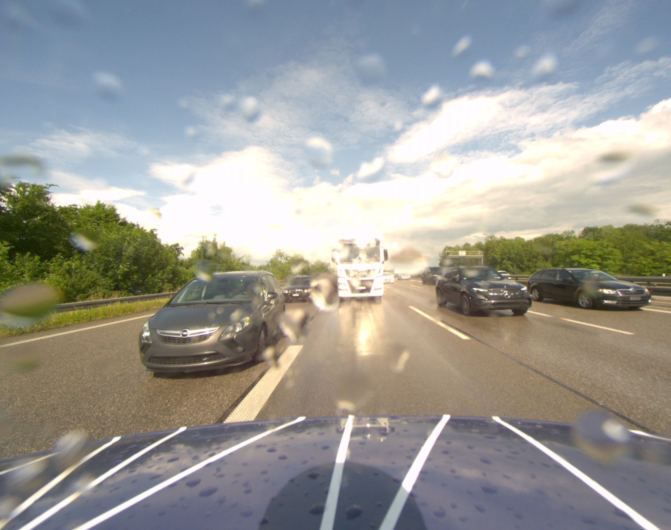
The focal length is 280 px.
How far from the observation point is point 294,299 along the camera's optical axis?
15045 millimetres

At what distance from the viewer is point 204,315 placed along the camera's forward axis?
480 centimetres

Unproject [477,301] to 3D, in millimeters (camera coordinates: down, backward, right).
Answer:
(1143, -8588, 4539)

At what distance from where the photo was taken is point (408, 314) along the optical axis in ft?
34.7

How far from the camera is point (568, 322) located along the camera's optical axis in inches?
308

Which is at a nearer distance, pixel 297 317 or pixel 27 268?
pixel 297 317

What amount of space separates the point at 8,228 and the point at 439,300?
22.0 metres

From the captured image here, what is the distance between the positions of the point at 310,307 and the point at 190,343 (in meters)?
9.38

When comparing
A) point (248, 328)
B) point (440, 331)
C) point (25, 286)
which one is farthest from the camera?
point (25, 286)

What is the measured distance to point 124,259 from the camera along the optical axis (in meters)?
17.6

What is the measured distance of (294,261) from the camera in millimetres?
75356

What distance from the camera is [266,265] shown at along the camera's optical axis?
2073 inches

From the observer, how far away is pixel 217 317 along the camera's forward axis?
473 cm

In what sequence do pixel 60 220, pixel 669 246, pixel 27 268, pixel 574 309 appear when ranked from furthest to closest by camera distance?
1. pixel 669 246
2. pixel 60 220
3. pixel 27 268
4. pixel 574 309

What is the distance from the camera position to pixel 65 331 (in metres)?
10.00

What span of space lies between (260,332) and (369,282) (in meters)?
10.1

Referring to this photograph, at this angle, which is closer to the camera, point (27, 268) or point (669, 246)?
point (27, 268)

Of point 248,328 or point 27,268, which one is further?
point 27,268

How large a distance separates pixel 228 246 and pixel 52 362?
36102 mm

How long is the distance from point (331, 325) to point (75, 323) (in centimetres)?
959

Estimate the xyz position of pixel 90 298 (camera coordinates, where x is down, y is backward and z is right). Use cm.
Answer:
(180, -1547, -1270)

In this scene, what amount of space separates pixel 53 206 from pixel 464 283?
2321cm

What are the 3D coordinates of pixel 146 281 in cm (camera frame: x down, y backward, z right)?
(114, -1938, -1240)
